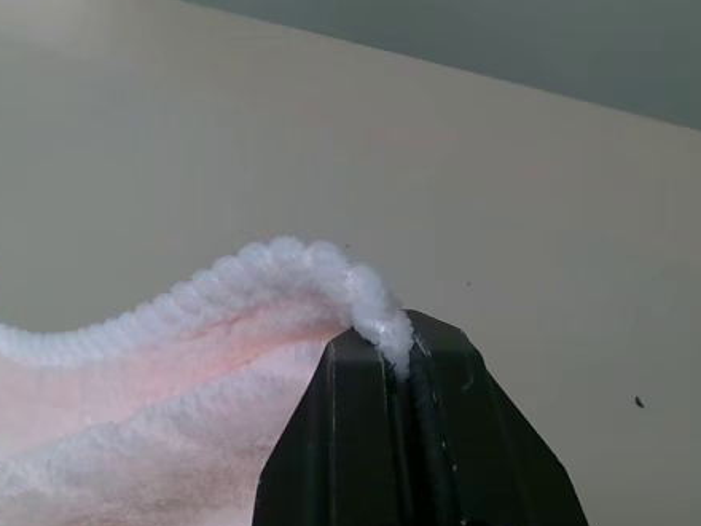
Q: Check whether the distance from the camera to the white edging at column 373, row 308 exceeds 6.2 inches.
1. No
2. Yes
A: 1
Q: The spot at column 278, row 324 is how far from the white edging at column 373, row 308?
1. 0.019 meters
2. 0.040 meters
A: 1
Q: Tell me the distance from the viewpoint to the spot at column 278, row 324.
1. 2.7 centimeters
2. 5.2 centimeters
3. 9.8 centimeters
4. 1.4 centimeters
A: 3
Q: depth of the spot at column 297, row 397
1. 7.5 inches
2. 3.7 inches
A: 2
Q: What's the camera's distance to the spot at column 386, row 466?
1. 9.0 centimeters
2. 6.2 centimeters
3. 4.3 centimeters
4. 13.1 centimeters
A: 2
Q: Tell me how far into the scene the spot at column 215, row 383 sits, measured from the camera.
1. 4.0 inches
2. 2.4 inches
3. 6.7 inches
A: 1
